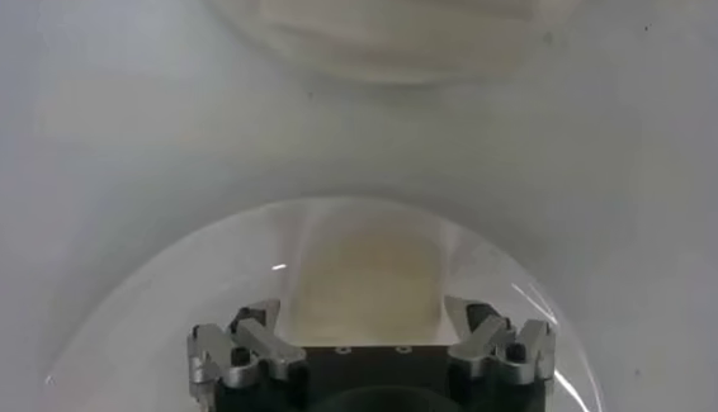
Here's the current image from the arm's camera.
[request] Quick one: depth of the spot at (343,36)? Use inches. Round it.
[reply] 9
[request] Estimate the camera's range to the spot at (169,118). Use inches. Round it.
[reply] 9
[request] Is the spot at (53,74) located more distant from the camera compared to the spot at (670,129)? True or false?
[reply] false
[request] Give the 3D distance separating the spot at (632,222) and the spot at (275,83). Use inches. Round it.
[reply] 10
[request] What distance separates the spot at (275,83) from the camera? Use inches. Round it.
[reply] 10
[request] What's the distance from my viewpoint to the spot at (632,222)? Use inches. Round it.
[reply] 11
